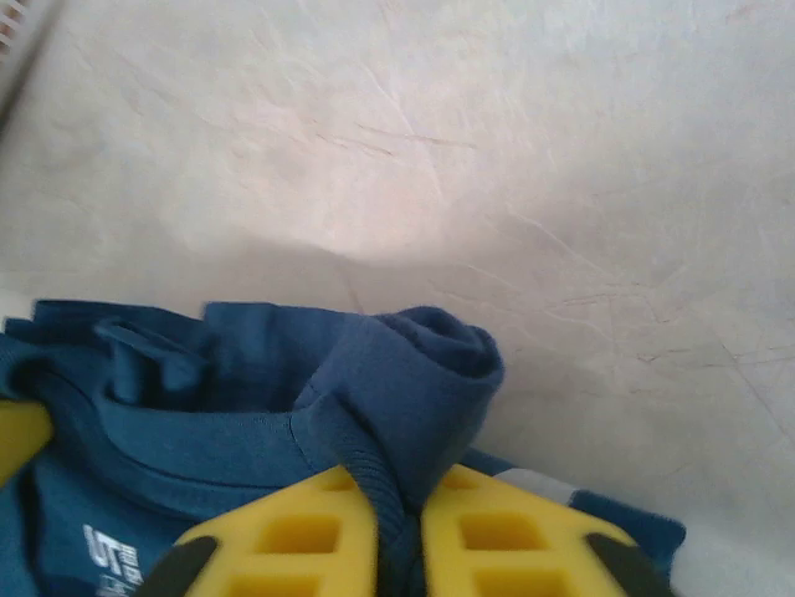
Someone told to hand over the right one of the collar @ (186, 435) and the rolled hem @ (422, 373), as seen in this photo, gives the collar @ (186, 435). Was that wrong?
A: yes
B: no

A

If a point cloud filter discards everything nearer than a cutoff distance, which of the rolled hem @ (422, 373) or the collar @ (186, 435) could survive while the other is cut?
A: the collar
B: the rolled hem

A

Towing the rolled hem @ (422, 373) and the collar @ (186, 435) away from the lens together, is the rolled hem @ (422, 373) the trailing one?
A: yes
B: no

A

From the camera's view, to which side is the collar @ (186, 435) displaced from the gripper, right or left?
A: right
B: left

B

